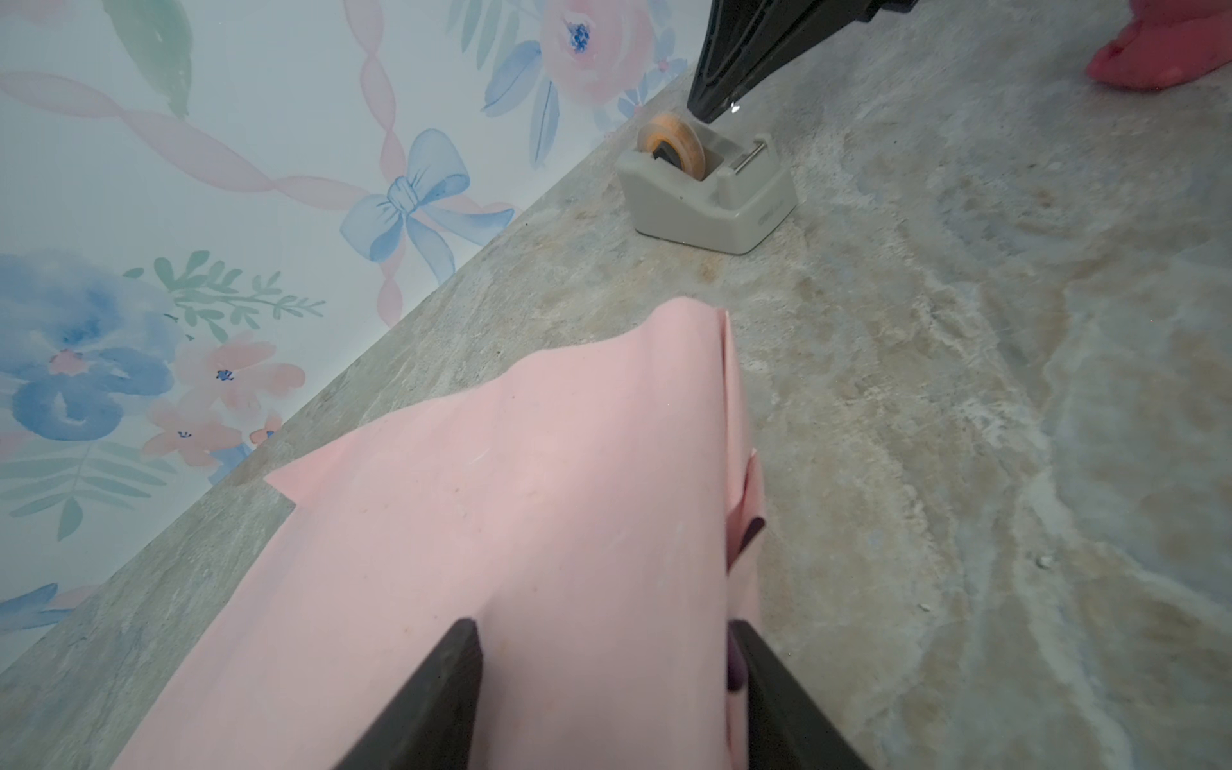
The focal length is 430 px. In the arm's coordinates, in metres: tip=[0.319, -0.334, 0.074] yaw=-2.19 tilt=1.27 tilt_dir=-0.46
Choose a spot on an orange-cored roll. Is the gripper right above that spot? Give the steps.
Orange-cored roll: pixel (687, 144)
Going straight down, the gripper lands at: (608, 635)
Offset right in the image ≈ 0.048 m
Offset up in the image ≈ 0.257 m
Image right, in the arm's axes = (cos(yaw), sin(yaw)) = (cos(-2.19), sin(-2.19)) = (-0.580, -0.814)
Image up, in the arm's axes = (-sin(yaw), cos(yaw)) = (0.814, -0.580)
Move = offset right * image right + offset up * image up = 0.048 * (-0.580, -0.814) + 0.257 * (0.814, -0.580) = (0.181, -0.188) m
Goal = tip + move = (0.319, -0.334) + (0.181, -0.188) = (0.500, -0.522) m
Length of the move = sqrt(0.181^2 + (-0.188)^2) = 0.261 m
Lined up (within 0.02 m)? 0.261 >= 0.02, so no
